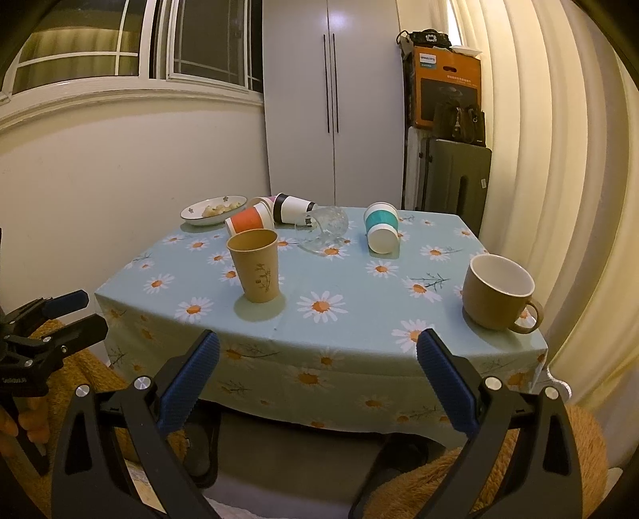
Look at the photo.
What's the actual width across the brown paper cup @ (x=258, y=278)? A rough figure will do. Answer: 58 millimeters.
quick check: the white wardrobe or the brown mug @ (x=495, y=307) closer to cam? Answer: The brown mug.
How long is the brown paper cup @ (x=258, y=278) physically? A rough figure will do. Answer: 105 millimeters.
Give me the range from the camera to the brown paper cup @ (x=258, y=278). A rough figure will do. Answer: 317 millimeters.
